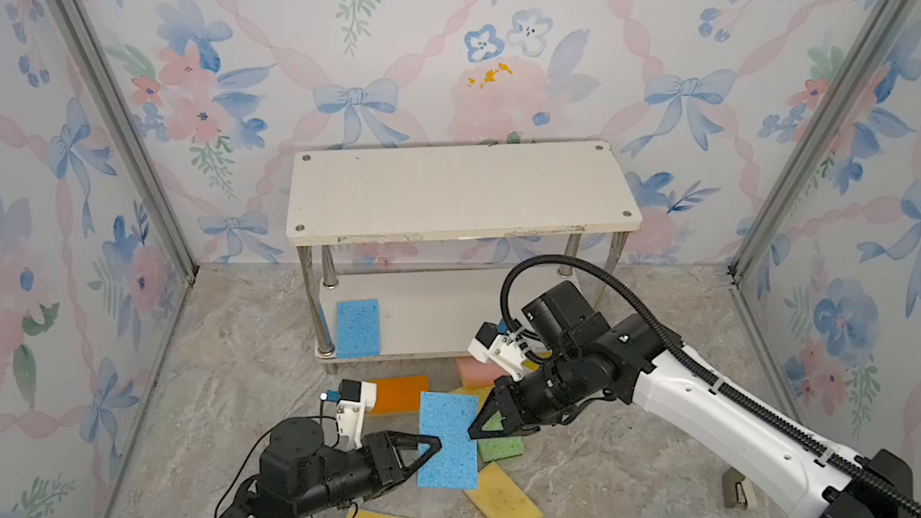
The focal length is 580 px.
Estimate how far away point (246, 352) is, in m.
1.09
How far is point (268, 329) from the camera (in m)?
1.13
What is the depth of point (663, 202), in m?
1.15
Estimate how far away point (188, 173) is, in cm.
108.3
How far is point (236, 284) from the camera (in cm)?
120.8
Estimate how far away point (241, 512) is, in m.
0.62
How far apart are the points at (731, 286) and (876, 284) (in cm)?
32.1
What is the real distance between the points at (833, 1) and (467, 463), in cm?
86.0
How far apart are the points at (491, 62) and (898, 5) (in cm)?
58.2
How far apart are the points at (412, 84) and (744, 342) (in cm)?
78.6
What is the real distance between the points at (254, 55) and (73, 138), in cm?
30.4
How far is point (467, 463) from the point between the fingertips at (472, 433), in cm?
4.0
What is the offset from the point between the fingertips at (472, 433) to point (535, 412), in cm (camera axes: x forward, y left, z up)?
-7.3, -6.9, 3.8
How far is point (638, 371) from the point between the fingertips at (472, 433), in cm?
26.6
